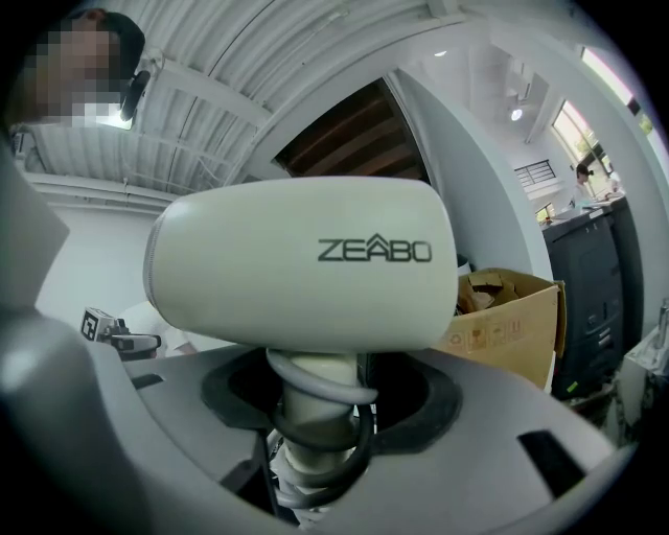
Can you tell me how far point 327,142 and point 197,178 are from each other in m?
1.657

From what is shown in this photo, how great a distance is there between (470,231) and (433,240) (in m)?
1.478

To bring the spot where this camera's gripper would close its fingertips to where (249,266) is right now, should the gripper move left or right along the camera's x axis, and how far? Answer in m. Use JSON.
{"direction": "left", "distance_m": 0.021}

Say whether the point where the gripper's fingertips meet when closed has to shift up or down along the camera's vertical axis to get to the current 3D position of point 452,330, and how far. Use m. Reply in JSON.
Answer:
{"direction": "down", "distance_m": 0.141}

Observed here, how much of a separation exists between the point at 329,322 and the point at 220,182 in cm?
240.0

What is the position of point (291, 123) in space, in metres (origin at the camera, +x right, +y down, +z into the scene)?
(-0.334, -1.150, 1.042)

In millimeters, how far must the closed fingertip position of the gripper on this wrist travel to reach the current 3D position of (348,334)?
63

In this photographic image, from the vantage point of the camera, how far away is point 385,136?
3.893ft

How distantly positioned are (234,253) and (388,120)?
5.836 feet

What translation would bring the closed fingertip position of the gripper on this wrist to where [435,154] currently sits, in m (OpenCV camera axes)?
(0.959, -1.040, 1.015)

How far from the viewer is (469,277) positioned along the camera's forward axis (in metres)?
0.682

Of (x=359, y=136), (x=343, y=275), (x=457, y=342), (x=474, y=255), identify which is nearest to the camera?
(x=343, y=275)

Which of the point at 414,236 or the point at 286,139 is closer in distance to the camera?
the point at 414,236

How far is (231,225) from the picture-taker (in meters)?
0.051

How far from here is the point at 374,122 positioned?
1157 millimetres

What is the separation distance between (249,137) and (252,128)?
4.56 inches

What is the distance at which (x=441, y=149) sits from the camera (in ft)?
3.020

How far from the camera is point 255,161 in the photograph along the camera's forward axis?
1.334 m

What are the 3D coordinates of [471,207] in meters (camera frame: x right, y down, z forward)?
(0.960, -0.373, 0.835)

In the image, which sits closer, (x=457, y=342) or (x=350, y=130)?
(x=457, y=342)

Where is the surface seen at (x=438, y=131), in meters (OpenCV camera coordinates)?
(0.750, -0.916, 0.784)

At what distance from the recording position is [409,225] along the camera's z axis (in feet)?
0.167

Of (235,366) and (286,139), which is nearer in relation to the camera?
(235,366)

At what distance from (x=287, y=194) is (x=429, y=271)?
0.057 meters

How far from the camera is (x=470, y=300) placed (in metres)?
0.613

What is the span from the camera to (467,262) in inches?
41.74

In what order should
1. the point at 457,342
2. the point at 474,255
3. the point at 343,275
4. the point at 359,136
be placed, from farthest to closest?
the point at 359,136 → the point at 474,255 → the point at 457,342 → the point at 343,275
